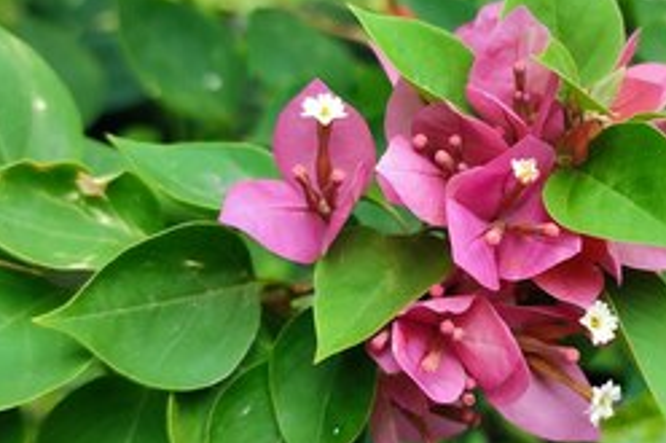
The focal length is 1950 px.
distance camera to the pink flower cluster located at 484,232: 0.421m
